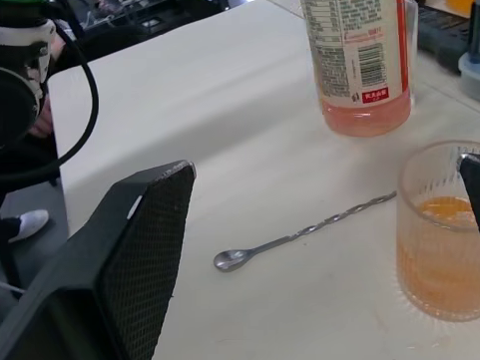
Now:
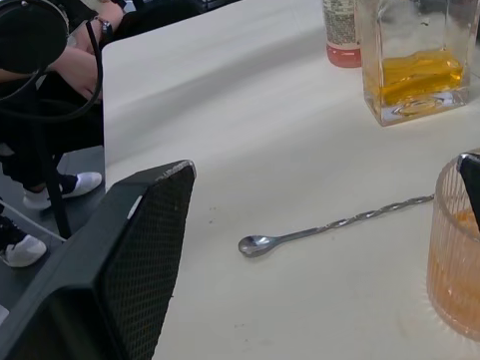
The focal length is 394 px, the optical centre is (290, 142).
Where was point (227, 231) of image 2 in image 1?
[200, 250]
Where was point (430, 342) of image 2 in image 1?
[406, 329]
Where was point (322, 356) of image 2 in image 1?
[308, 357]
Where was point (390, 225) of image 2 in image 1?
[357, 226]
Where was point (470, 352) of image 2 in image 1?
[443, 332]
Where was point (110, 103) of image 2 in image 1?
[63, 134]
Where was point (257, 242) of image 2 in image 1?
[233, 256]
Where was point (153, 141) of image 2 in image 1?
[113, 168]
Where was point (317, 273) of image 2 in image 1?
[294, 279]
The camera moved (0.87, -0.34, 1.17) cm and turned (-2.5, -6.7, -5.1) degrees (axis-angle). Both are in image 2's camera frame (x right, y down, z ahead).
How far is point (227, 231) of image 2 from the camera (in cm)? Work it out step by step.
In image 1: (200, 250)
Lens distortion: small
Corrected for the turn = (200, 250) rotated by (2.5, 6.7, 5.1) degrees = (240, 224)
Parallax in x = 240 − 227 = 13 px
Pixels from centre = 240 − 290 = -50 px
Depth = (focal length × move right − pixels from centre × move ahead) / parallax = (394 × 0.87 − (-50) × 1.17) / 13 = (342.78 − (-58.5)) / 13 = 401.28 / 13 = 30.9 cm
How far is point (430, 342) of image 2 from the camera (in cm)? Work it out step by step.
In image 1: (406, 329)
Lens distortion: small
Corrected for the turn = (406, 329) rotated by (2.5, 6.7, 5.1) degrees = (438, 327)
Parallax in y = 327 − 342 = -15 px
Pixels from centre = 327 − 142 = 185 px
Depth = (focal length × move down − pixels from centre × move ahead) / parallax = (394 × (-0.34) − 185 × 1.17) / (-15) = (-133.96 − 216.45) / (-15) = -350.41 / (-15) = 23.4 cm
